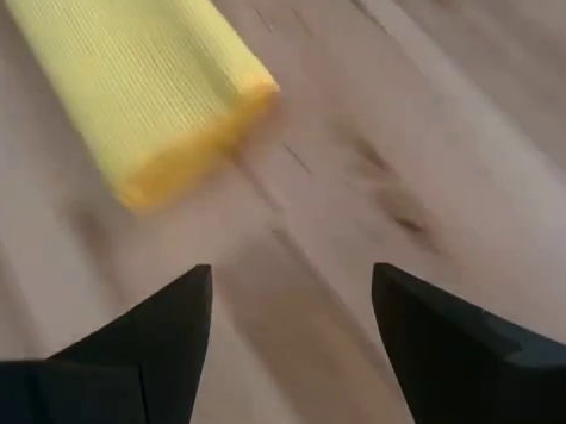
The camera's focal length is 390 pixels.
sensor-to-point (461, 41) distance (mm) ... 156
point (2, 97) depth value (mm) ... 188
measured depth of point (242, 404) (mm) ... 152
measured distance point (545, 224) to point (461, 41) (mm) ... 77
